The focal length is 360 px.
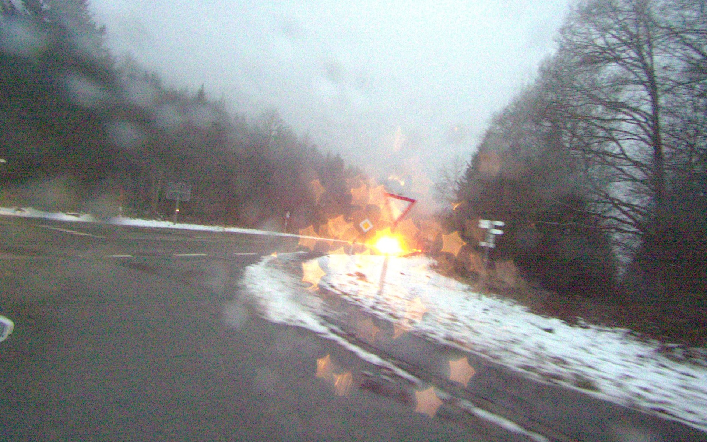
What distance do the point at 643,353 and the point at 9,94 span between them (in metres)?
44.4

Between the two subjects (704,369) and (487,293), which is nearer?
(704,369)

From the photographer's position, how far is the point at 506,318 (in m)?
8.93

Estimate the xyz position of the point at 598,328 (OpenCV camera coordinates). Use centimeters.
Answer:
(650, 252, 972)

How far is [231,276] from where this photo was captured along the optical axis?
9.20 metres

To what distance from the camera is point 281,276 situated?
9588 mm

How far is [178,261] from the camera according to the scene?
10.5 metres

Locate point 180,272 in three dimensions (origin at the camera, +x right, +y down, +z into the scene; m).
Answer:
(-4.22, 0.95, 8.77)

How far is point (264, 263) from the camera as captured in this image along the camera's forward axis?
42.2ft

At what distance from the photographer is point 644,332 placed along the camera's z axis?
370 inches

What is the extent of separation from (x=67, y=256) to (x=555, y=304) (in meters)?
13.8

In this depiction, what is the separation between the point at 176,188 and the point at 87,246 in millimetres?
19559

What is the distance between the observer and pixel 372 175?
26.9ft

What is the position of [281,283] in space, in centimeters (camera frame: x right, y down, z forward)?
(-173, 117, 849)

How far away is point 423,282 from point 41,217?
19.7 m

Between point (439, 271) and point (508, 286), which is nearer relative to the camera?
point (508, 286)

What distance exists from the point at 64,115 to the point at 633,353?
1599 inches

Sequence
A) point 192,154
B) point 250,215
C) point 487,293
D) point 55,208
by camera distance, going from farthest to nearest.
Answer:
point 250,215, point 192,154, point 55,208, point 487,293

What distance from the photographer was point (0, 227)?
11.9 m

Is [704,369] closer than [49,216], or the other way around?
[704,369]

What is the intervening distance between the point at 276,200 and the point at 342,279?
1955 inches

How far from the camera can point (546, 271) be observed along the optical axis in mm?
26289

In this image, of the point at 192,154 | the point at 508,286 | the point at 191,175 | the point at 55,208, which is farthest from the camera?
the point at 191,175
